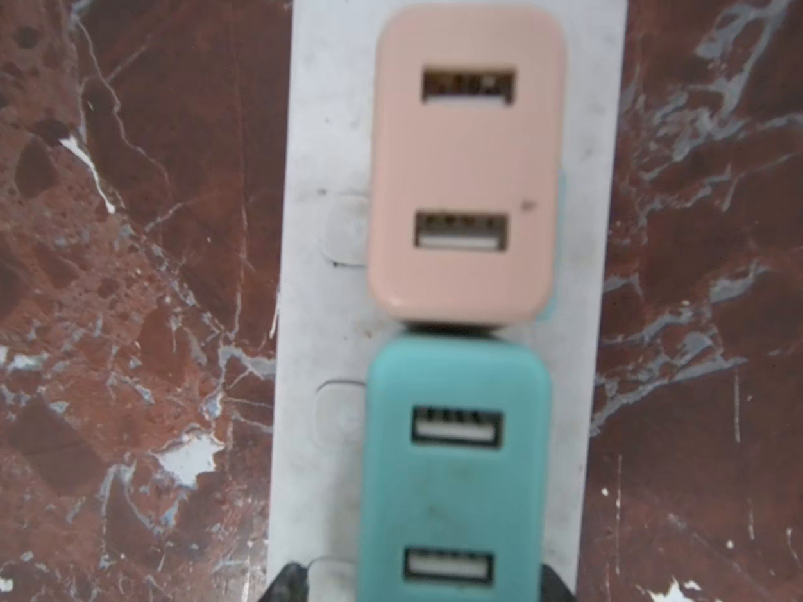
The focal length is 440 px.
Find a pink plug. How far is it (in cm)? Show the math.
Position in the image: (467, 163)
Endpoints: (371, 158), (560, 167)
Size in the image = sqrt((560 - 371)^2 + (167 - 158)^2) = 189 px
Actual size: about 2.5 cm
Distance = focal length * actual size / size in the image = 440 * 2.5 / 189 = 5.8 cm
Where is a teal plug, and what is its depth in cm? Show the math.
Position in the image: (455, 488)
Endpoints: (361, 485), (545, 495)
Size in the image = sqrt((545 - 361)^2 + (495 - 485)^2) = 184 px
Actual size: about 2.5 cm
Distance = focal length * actual size / size in the image = 440 * 2.5 / 184 = 6.0 cm
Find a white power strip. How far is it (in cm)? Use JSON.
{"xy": [319, 149], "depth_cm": 10.4}
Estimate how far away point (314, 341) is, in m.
0.107
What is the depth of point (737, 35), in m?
0.126
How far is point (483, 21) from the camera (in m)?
0.057
